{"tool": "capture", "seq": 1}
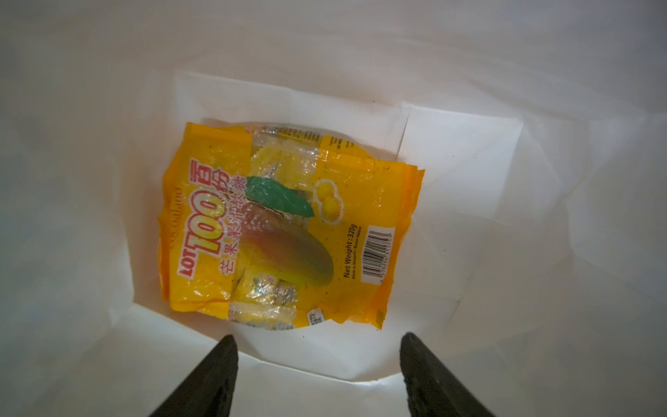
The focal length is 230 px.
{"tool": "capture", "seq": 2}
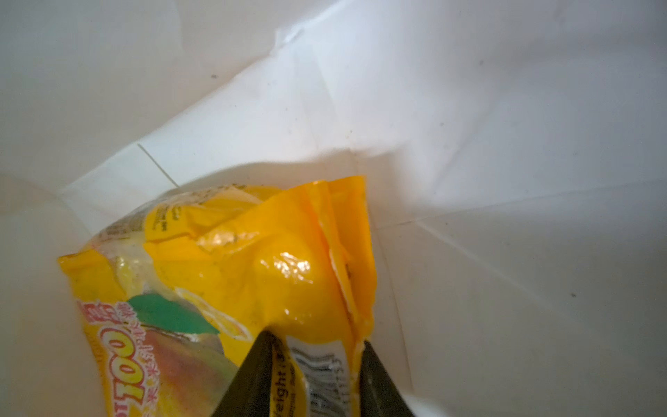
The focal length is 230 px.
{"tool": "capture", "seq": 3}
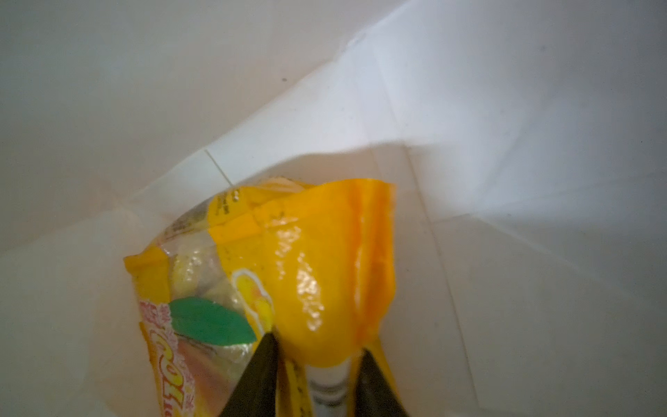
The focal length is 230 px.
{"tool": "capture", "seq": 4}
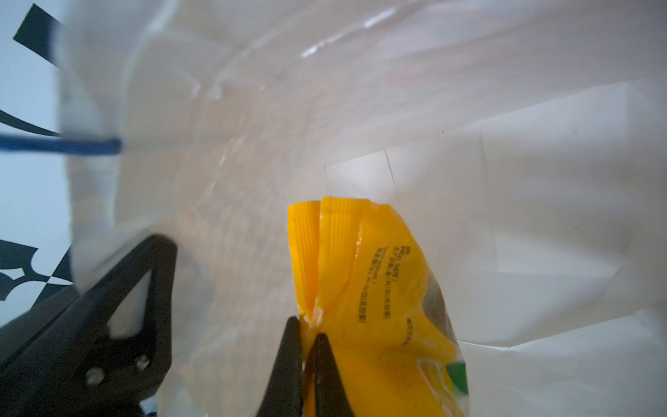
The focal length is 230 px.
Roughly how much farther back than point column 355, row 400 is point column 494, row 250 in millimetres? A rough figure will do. 131 mm
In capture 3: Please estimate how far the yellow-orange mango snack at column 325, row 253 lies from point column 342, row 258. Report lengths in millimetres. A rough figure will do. 6 mm
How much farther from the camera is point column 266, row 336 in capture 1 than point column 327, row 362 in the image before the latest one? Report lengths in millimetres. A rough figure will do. 116 mm
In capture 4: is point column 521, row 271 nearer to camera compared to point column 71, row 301 nope
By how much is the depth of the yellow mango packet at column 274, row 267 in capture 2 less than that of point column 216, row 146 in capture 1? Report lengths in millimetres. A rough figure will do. 91 mm
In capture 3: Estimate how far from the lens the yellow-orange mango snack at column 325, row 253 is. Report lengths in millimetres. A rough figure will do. 75 mm
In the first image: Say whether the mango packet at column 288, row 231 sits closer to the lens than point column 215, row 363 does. nope
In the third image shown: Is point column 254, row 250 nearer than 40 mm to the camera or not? nope
